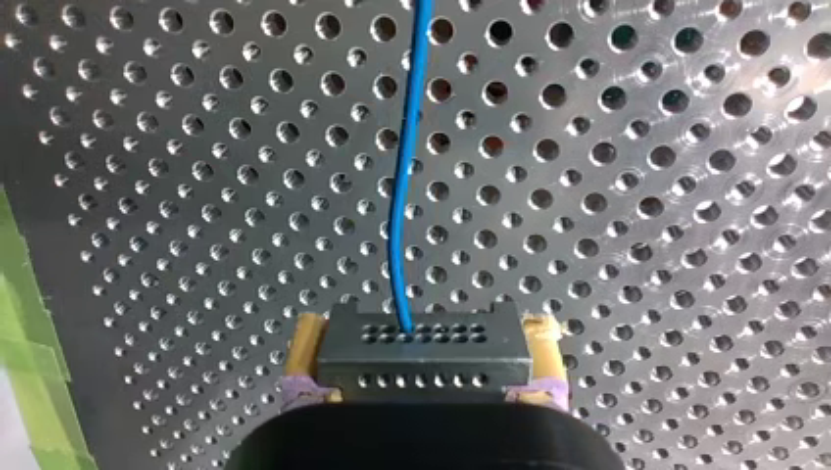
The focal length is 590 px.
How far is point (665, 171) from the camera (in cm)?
21.5
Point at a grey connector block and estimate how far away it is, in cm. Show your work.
Location: (451, 363)
Edge pixels: (320, 352), (528, 352)
Size in pixels = 528 − 320 = 208 px
Real size ≈ 3.8 cm
Distance from the camera = focal length × real size / size in pixels = 590 × 3.8 / 208 = 10.8 cm
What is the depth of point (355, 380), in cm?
11.0
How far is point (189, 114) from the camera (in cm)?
23.8
